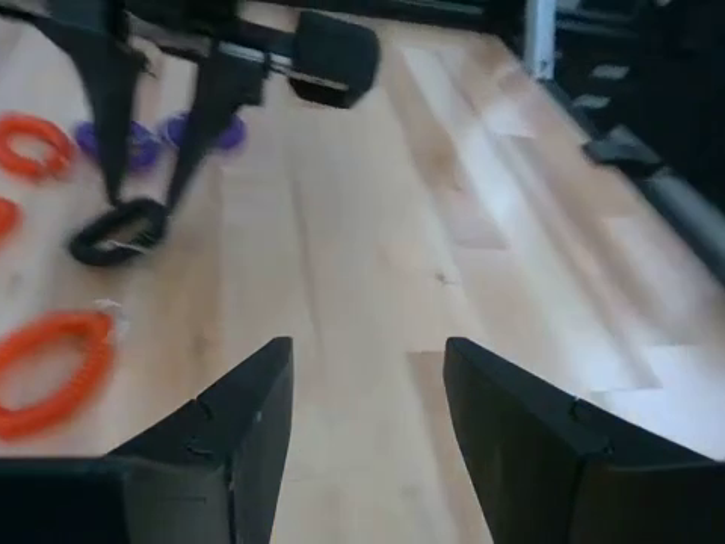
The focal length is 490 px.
| TCP correction for the orange keychain at pixel (14, 126) | 8.1 inches left, then 1.6 inches up. |
| wrist-cam gripper alignment to the purple keychain at pixel (145, 145) | 5.0 inches left, then 1.1 inches up. |
| camera depth of the purple keychain at pixel (145, 145) | 12.3 inches. |
| the orange keychain at pixel (14, 126) forward offset from the jaw tips along the gripper's axis | 8.6 inches. |
